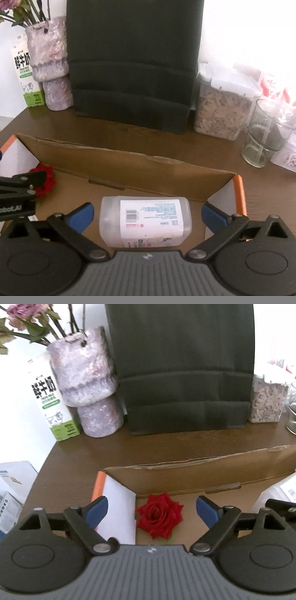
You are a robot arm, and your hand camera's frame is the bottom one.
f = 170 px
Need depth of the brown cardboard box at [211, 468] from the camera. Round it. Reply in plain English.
Looking through the camera, the brown cardboard box at [211, 468] is about 20cm away.
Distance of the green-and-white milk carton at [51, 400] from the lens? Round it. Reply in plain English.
The green-and-white milk carton at [51, 400] appears at a camera distance of 34cm.
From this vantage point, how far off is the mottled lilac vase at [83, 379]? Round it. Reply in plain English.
In this image, the depth of the mottled lilac vase at [83, 379] is roughly 28cm.
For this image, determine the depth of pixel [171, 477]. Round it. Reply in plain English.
Pixel [171, 477] appears at a camera distance of 22cm.
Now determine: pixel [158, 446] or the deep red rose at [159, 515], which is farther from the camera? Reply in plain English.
From the camera's viewpoint, the farther of pixel [158, 446] and the deep red rose at [159, 515] is pixel [158, 446].
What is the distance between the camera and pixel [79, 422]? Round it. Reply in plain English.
From where the picture was taken, pixel [79, 422] is about 41cm away.
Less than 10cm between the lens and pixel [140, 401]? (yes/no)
no
